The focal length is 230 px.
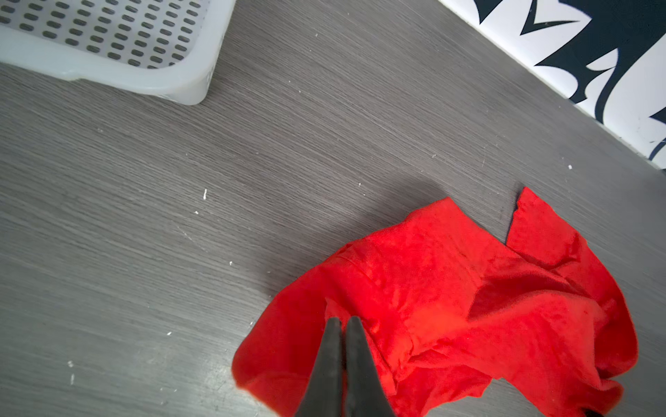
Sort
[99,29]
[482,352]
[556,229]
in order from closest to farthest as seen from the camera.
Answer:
[99,29] → [482,352] → [556,229]

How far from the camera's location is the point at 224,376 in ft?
0.702

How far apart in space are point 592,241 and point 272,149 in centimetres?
51.0

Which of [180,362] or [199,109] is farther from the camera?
[199,109]

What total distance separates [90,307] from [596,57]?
0.699 metres

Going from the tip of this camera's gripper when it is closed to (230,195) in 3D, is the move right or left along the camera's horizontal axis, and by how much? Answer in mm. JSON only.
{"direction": "left", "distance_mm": 110}

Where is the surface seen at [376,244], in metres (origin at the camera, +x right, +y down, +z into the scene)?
(0.038, 0.044, 0.250)

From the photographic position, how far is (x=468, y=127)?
0.332 meters

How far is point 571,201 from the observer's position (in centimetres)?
37.4

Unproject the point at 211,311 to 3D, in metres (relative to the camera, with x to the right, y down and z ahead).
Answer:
(-0.121, 0.097, 0.217)

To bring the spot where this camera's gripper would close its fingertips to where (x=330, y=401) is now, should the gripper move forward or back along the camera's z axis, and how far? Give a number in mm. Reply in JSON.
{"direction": "back", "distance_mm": 37}

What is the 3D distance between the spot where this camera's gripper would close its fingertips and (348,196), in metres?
0.183

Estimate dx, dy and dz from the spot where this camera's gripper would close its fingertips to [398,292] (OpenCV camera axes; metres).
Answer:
(0.061, 0.038, 0.147)

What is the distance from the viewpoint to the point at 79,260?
0.195 meters

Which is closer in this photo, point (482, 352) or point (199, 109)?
point (199, 109)

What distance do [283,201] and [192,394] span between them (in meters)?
0.179

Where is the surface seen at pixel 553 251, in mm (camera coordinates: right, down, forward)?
(316, 71, 347)

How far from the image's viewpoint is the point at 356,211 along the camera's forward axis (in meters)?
0.269

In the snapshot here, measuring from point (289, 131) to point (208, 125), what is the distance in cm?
8.0

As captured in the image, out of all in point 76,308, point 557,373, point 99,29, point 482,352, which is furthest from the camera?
point 557,373

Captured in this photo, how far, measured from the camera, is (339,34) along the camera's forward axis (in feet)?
0.953

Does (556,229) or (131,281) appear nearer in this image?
(131,281)

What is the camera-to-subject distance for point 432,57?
328 millimetres

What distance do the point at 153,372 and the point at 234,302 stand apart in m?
0.079

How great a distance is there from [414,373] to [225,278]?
0.723ft

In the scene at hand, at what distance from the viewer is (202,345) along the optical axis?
212mm

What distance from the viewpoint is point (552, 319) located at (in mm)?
281
